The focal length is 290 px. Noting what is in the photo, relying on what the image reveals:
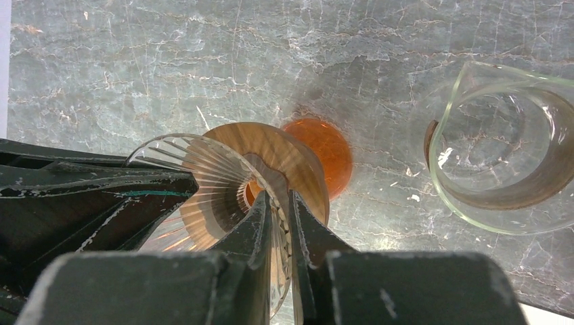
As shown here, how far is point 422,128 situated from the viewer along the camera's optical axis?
0.26 meters

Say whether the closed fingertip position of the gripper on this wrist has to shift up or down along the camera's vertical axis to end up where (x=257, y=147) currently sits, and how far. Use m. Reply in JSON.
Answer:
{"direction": "up", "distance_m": 0.027}

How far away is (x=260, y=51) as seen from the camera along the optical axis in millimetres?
299

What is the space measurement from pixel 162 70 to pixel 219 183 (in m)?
0.23

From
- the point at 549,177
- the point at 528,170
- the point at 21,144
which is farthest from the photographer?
the point at 528,170

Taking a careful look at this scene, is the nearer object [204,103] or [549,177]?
[549,177]

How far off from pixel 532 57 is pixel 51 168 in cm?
31.2

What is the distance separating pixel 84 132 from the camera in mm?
420

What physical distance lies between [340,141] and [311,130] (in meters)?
0.03

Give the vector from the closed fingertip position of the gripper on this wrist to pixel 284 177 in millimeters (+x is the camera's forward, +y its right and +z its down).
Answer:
(18, 1, -10)

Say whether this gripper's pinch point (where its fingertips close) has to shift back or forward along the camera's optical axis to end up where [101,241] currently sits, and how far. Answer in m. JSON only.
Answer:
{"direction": "back", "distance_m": 0.023}

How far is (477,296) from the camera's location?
0.03 metres

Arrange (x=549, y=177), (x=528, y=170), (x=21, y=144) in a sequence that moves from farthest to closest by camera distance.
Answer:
(x=528, y=170) → (x=549, y=177) → (x=21, y=144)

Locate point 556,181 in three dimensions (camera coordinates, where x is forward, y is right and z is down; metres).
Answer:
(0.152, 0.142, 0.010)

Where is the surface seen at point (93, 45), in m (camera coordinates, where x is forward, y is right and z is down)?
(0.380, -0.253, -0.155)

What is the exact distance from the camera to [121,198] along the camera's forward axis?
12.7 centimetres

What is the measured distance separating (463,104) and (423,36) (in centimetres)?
6.7

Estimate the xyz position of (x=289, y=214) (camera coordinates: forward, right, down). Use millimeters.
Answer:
(110, 1, 20)

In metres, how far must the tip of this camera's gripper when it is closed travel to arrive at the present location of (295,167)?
0.03

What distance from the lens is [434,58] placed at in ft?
0.81

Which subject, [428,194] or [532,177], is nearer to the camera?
[532,177]

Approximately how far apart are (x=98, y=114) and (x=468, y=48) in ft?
1.45

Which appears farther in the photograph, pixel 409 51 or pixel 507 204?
pixel 409 51

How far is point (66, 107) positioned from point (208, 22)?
10.69 inches

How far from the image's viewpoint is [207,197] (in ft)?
0.63

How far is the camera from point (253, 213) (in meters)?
0.11

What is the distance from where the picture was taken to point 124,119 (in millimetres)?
386
